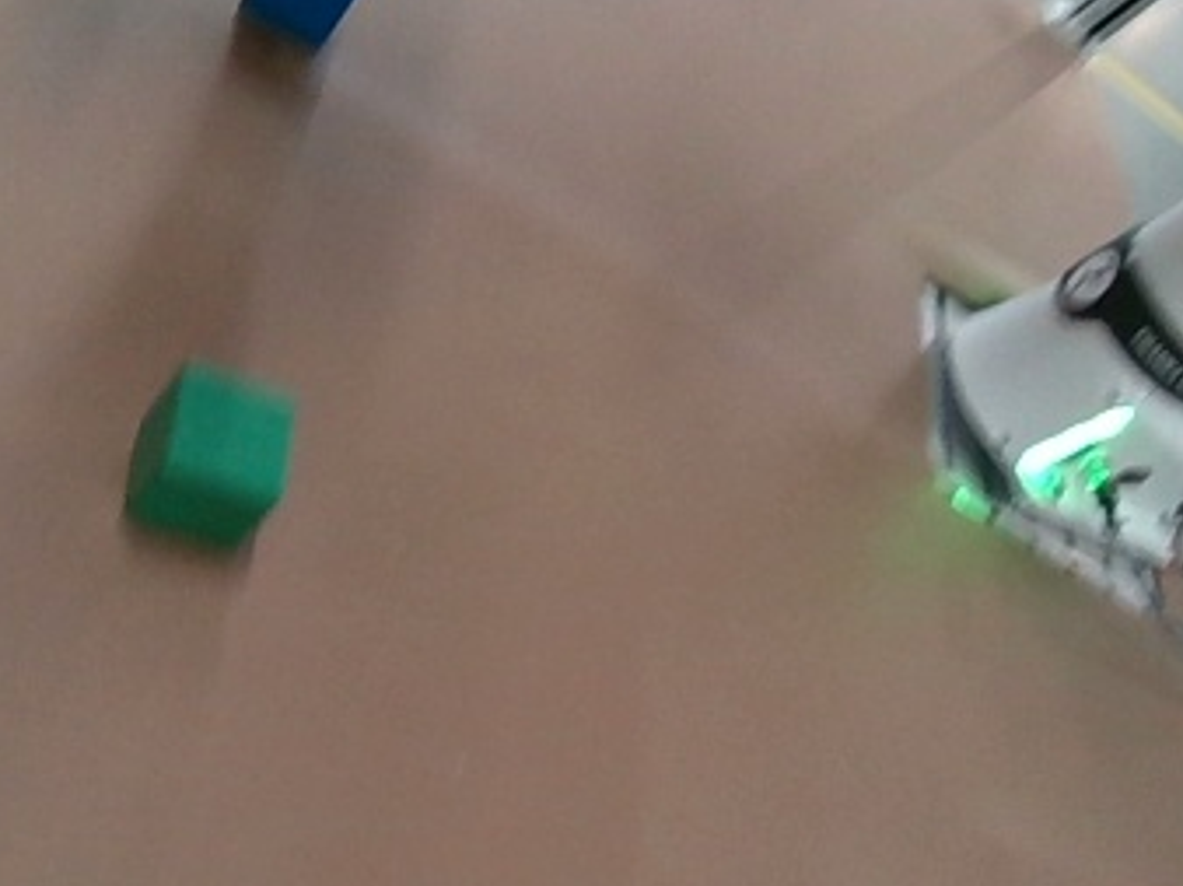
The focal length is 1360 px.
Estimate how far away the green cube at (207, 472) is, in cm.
56.5
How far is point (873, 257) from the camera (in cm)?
98.9
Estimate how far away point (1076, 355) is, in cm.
89.3
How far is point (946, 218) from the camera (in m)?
1.08
